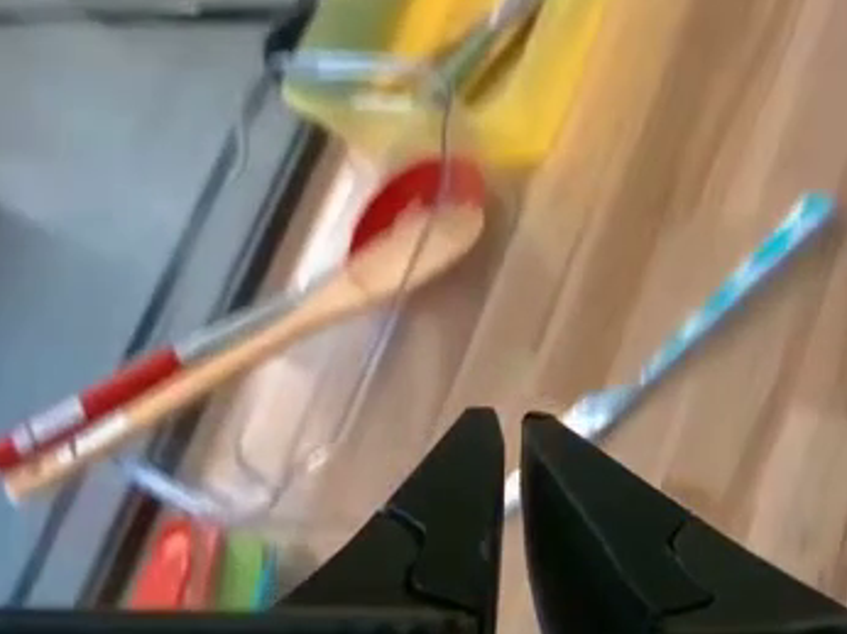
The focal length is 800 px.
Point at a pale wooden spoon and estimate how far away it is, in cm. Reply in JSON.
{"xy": [380, 275], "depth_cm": 44.9}
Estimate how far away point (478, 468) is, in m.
0.086
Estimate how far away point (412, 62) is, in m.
0.574
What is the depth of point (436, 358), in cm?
47.7
